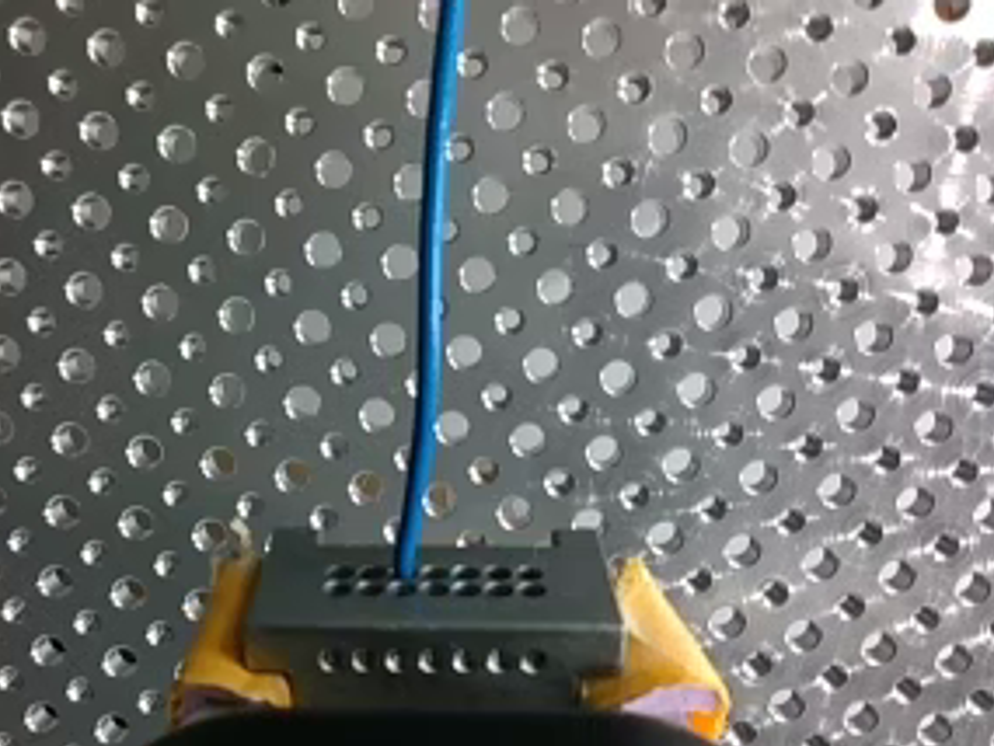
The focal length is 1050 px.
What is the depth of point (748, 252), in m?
0.263
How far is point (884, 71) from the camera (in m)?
0.254
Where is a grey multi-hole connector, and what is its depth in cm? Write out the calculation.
Position in the image: (483, 636)
Opposite edges: (249, 618), (619, 618)
Apparent size = 619 - 249 = 370 px
Physical size ~ 4.1 cm
Distance = focal length * physical size / apparent size = 1050 * 4.1 / 370 = 11.6 cm
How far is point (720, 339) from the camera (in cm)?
26.7
